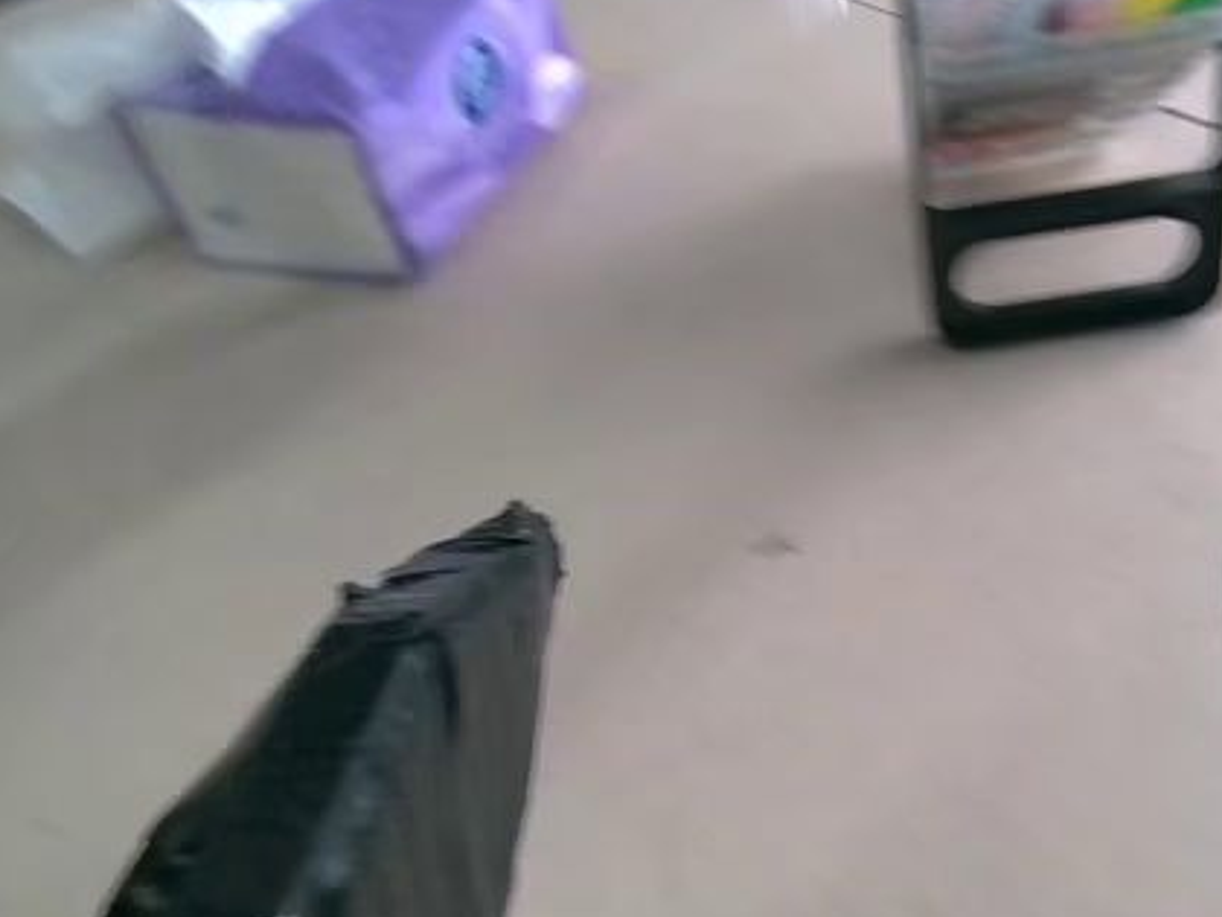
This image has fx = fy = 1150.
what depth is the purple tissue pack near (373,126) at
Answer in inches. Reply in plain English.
The estimated depth of the purple tissue pack near (373,126) from the camera is 12.4 in.
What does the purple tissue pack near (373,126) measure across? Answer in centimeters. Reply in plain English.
The real width of the purple tissue pack near (373,126) is roughly 8.4 cm.
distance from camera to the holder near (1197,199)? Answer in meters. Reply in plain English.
Measured from the camera, the holder near (1197,199) is 0.263 m away.
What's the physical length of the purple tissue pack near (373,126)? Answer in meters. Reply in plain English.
The longest side of the purple tissue pack near (373,126) is approximately 0.141 m.
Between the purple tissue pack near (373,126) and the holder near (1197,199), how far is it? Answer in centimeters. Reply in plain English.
A straight line from the holder near (1197,199) to the purple tissue pack near (373,126) would be 21.8 cm long.
